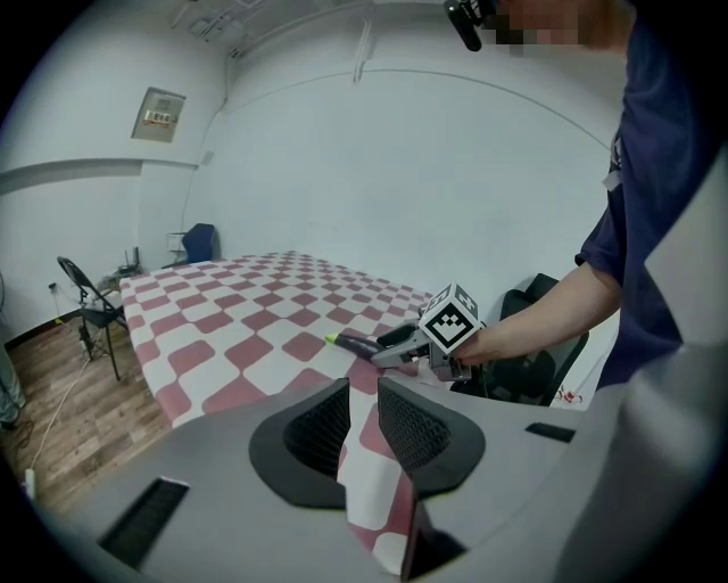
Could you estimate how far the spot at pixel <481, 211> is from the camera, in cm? Close to 74.0 centimeters.
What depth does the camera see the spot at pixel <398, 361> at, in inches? Somewhere near 11.0 inches.
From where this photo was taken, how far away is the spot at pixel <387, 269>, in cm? Looks like 100.3 centimeters.
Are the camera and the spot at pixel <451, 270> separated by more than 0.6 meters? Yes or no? Yes.
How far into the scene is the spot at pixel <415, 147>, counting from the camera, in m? Looks like 0.753 meters.
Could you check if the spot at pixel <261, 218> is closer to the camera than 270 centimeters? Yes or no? Yes.
